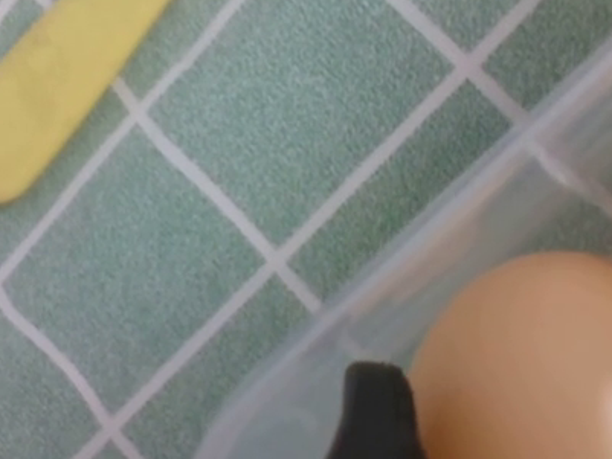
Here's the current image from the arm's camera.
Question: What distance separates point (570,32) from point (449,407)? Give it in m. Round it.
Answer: 0.07 m

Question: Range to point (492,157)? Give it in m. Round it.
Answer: 0.16 m

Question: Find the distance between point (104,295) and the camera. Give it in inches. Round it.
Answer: 7 in

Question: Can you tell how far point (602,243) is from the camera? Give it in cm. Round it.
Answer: 15 cm

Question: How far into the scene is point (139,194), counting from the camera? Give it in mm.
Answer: 185 mm

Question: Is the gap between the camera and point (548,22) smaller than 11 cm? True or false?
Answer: false

